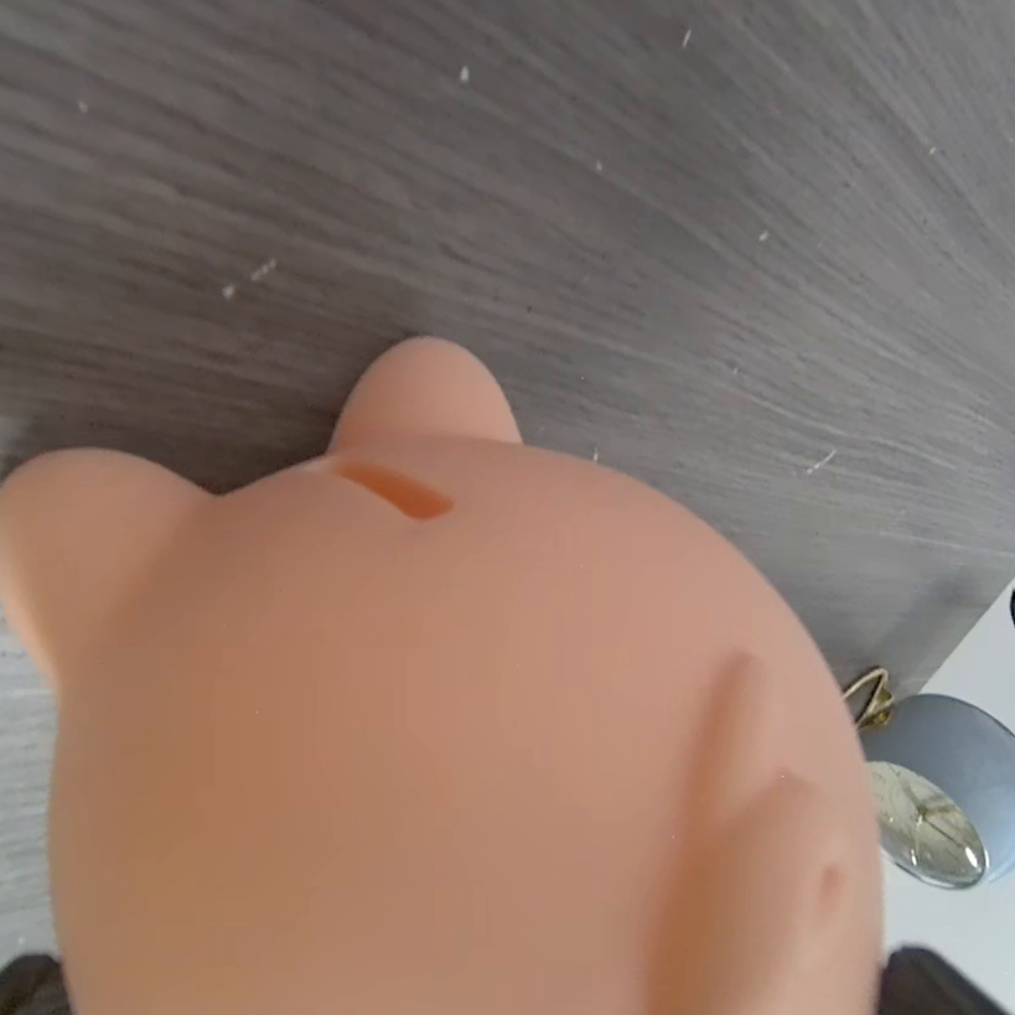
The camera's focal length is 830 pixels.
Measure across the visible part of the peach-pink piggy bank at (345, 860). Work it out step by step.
Actual span ≈ 9.1 cm
Endpoints: (56, 913), (862, 767)
Span in the image = √((862 − 56)² + (913 − 767)²) = 819 px
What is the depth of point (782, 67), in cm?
15.6
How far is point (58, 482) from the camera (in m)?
0.11
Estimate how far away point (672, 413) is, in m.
0.20
